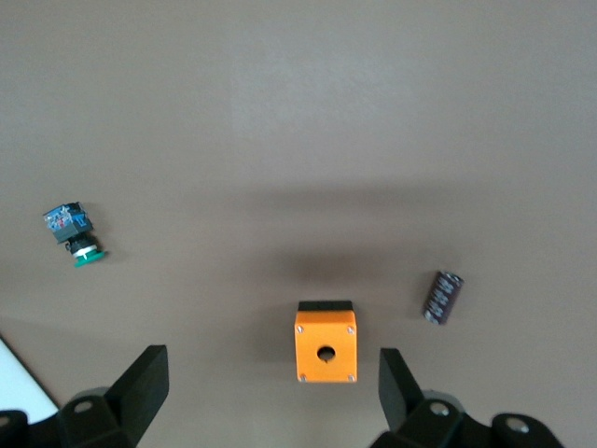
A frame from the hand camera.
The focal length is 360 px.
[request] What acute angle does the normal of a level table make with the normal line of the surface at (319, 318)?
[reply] Around 90°.
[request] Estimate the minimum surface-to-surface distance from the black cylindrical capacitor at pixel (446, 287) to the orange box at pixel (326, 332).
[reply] Around 8.8 centimetres.
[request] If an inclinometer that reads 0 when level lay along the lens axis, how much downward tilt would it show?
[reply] Around 75°.
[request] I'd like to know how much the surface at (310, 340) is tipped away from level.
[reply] Around 3°.
